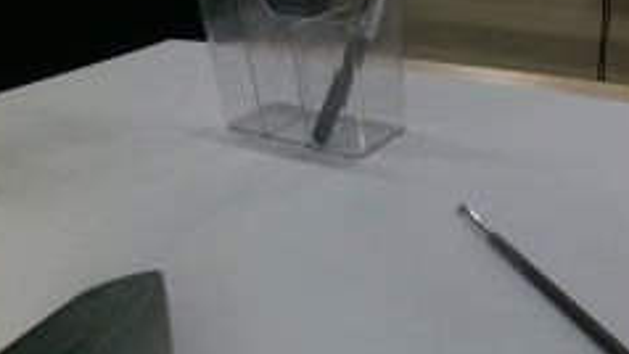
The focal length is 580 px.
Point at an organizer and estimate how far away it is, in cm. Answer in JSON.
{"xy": [286, 19], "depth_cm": 33.8}
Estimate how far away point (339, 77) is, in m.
0.339
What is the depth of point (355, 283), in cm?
25.9
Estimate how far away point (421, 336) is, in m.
0.227
